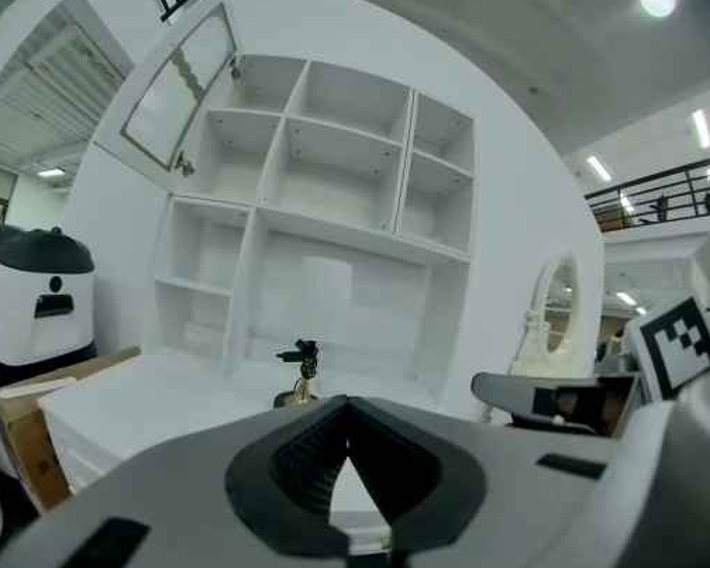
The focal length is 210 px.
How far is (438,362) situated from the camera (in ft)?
2.307

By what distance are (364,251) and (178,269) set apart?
2.246 feet

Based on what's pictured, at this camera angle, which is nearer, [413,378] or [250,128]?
[250,128]

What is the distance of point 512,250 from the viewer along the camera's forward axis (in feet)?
3.187

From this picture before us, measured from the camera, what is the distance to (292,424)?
0.078 meters

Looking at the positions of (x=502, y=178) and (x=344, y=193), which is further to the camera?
(x=502, y=178)

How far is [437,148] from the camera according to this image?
0.893m

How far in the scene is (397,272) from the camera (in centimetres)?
86.6

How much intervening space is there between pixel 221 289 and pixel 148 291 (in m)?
0.240

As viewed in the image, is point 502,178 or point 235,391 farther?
point 502,178

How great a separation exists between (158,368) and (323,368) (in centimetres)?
56.2

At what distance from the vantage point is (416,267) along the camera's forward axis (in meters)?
0.879

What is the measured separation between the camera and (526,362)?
97.0 cm

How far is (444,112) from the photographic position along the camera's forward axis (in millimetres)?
695

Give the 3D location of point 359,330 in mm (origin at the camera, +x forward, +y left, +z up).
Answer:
(836, -20, -186)

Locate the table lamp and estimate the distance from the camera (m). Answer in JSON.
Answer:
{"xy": [307, 372], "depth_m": 0.464}

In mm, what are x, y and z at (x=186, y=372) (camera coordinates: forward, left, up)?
(471, 470, -249)

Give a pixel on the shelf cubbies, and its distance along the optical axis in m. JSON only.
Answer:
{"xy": [347, 110], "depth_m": 0.799}

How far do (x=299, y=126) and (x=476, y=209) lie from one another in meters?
0.659
